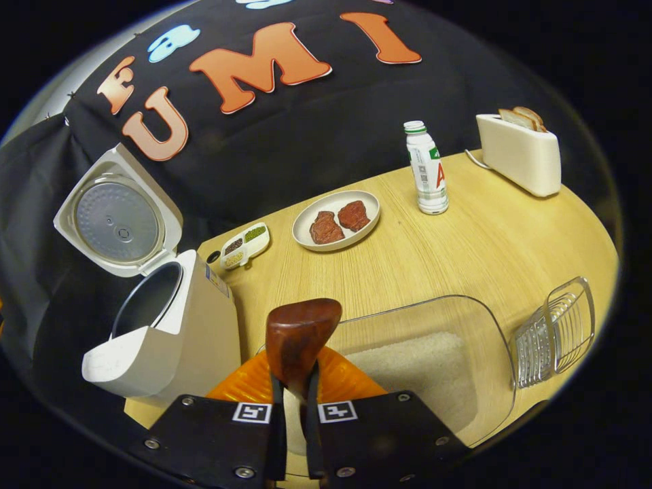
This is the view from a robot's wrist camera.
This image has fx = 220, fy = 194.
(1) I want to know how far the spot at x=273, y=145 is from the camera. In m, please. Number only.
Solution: 0.601
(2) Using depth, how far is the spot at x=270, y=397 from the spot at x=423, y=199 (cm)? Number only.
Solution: 40.8
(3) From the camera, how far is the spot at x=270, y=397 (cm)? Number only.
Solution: 7.2
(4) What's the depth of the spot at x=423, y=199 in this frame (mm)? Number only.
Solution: 377
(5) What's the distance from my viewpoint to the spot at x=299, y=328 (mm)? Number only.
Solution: 80
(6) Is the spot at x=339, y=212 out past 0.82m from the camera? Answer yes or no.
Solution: No
